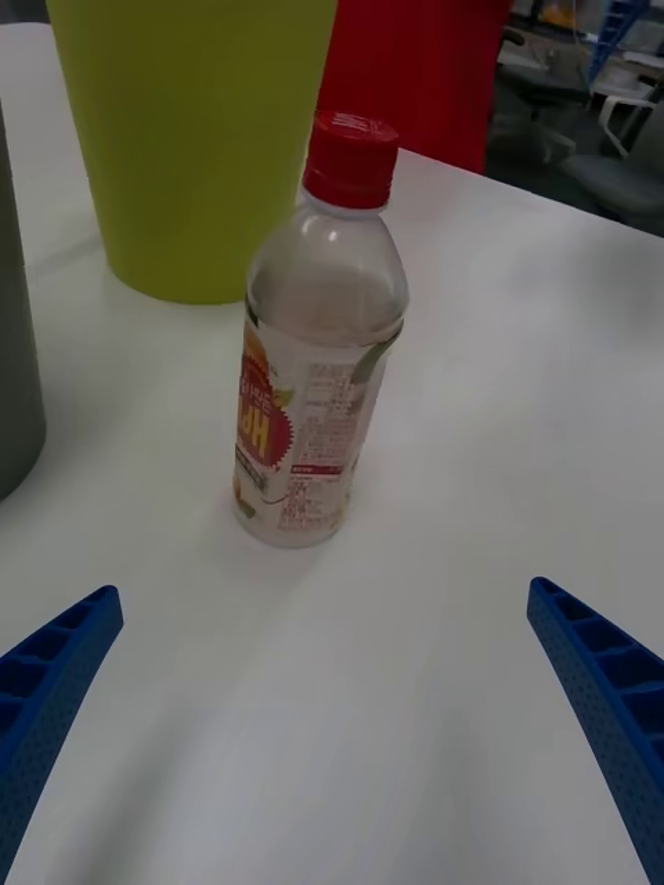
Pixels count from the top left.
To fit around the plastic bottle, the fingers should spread 6.1 centimetres.
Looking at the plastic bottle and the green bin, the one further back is the green bin.
